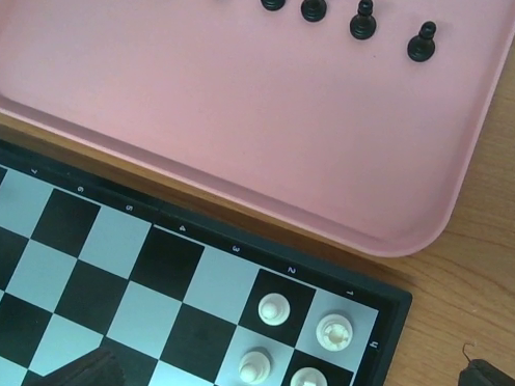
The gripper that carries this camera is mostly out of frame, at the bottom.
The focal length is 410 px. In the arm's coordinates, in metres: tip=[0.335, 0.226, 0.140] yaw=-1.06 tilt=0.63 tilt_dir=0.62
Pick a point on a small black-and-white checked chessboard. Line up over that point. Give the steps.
Small black-and-white checked chessboard: at (74, 263)
Where the gripper would land: (311, 340)
Offset right in the image ≈ -0.130 m
Offset up in the image ≈ 0.038 m
Image right, in the arm's axes = (cos(yaw), sin(yaw)) = (cos(-1.06), sin(-1.06)) = (0.489, -0.872)
Image up, in the arm's axes = (-sin(yaw), cos(yaw)) = (0.872, 0.489)
Move = offset right × image right + offset up × image up = -0.130 × (0.489, -0.872) + 0.038 × (0.872, 0.489) = (-0.030, 0.132) m
Target = tip + move = (0.335, 0.226) + (-0.030, 0.132) = (0.305, 0.358) m
Length of the move = √((-0.030)² + 0.132²) = 0.135 m
Lined up before moving (within 0.02 m)? 0.135 ≥ 0.02, so no
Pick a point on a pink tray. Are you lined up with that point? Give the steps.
Pink tray: at (309, 125)
Where the gripper would land: (311, 340)
Offset right in the image ≈ -0.002 m
Offset up in the image ≈ 0.121 m
Image right, in the arm's axes = (cos(yaw), sin(yaw)) = (cos(-1.06), sin(-1.06)) = (0.489, -0.872)
Image up, in the arm's axes = (-sin(yaw), cos(yaw)) = (0.872, 0.489)
Move = offset right × image right + offset up × image up = -0.002 × (0.489, -0.872) + 0.121 × (0.872, 0.489) = (0.105, 0.061) m
Target = tip + move = (0.335, 0.226) + (0.105, 0.061) = (0.440, 0.287) m
Length of the move = √(0.105² + 0.061²) = 0.121 m
Lined up (within 0.02 m)? 0.121 ≥ 0.02, so no
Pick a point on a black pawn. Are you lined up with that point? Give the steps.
Black pawn: at (423, 45)
Where the gripper would land: (311, 340)
Offset right in the image ≈ 0.063 m
Offset up in the image ≈ 0.164 m
Image right, in the arm's axes = (cos(yaw), sin(yaw)) = (cos(-1.06), sin(-1.06)) = (0.489, -0.872)
Image up, in the arm's axes = (-sin(yaw), cos(yaw)) = (0.872, 0.489)
Move = offset right × image right + offset up × image up = 0.063 × (0.489, -0.872) + 0.164 × (0.872, 0.489) = (0.174, 0.025) m
Target = tip + move = (0.335, 0.226) + (0.174, 0.025) = (0.509, 0.251) m
Length of the move = √(0.174² + 0.025²) = 0.176 m
Lined up (within 0.02 m)? 0.176 ≥ 0.02, so no
